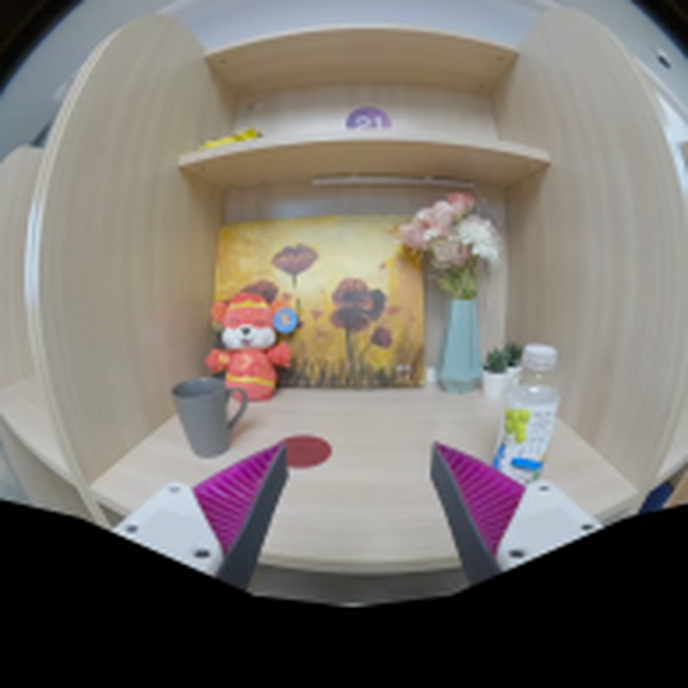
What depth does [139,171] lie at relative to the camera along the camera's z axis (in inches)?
14.44

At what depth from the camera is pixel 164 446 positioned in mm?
428

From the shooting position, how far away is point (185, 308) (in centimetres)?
58.7

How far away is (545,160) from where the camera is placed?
1.373 feet

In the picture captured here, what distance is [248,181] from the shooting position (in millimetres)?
665

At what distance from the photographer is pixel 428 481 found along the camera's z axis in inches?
14.25

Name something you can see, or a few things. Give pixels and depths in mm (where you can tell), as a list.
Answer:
- water bottle (527, 414)
- shelf (354, 153): 518 mm
- grey cup (199, 414): 381 mm
- small red disc (312, 453): 437 mm
- small orange plush toy (252, 347): 611 mm
- light wooden tabletop (365, 463): 412 mm

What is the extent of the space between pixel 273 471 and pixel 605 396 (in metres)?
0.476

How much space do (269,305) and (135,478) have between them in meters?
0.481

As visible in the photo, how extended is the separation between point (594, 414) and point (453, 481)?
43.7cm

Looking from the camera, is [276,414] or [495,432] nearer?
[495,432]

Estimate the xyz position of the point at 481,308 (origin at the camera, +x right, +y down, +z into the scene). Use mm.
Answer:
(353, -88, 736)

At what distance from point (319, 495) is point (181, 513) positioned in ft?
0.959

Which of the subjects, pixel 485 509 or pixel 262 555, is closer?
pixel 485 509

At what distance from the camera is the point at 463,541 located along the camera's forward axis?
0.088 metres

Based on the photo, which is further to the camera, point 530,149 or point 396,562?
point 530,149

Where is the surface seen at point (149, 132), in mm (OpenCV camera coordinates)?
(-349, -364, 357)

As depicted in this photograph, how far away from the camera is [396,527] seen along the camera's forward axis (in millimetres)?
285
